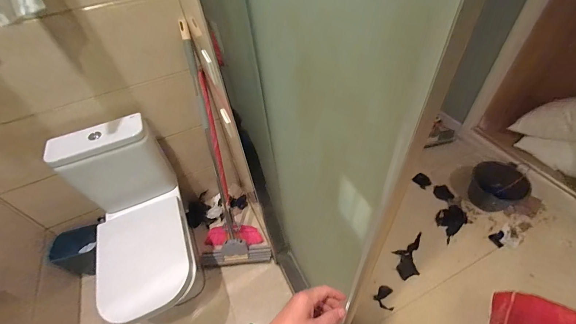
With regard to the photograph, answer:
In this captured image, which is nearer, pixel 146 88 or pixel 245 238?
pixel 146 88

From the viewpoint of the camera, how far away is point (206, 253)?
153.1cm

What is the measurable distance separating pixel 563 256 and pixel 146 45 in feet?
7.046

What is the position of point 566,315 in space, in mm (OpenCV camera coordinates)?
(449, 246, 434)

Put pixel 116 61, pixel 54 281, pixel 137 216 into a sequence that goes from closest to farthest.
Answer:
1. pixel 116 61
2. pixel 137 216
3. pixel 54 281

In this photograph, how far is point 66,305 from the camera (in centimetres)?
149.7

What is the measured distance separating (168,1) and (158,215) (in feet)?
2.957

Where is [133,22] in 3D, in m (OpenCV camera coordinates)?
(-0.600, -0.542, 1.052)

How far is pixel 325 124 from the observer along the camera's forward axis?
128.0cm

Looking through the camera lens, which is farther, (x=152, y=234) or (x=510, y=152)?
(x=510, y=152)

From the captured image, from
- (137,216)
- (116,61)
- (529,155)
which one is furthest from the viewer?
(529,155)

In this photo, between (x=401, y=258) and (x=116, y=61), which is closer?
(x=116, y=61)

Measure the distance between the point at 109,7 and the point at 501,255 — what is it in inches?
79.20

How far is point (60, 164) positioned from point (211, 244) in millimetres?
870

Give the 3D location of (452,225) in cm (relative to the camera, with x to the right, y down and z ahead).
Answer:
(89.6, 34.7, 147.1)

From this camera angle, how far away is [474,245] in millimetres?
1390

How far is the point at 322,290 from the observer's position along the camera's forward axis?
16.85 inches

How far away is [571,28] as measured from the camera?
56.48 inches

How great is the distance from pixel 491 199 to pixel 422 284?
2.133 ft

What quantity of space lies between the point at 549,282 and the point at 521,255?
141 mm

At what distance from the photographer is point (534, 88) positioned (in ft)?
5.258

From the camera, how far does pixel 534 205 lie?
1.424 metres

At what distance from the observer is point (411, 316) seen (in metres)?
1.204
